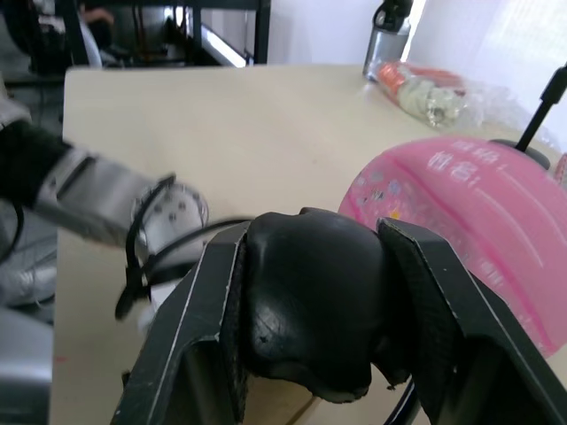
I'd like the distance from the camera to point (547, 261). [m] 0.193
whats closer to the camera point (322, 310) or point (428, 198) point (322, 310)
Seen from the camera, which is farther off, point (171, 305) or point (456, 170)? point (456, 170)
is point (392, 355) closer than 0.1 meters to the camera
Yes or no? yes
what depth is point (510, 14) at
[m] 0.724
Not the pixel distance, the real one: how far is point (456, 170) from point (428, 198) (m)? 0.026
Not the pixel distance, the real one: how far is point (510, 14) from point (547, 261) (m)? 0.773
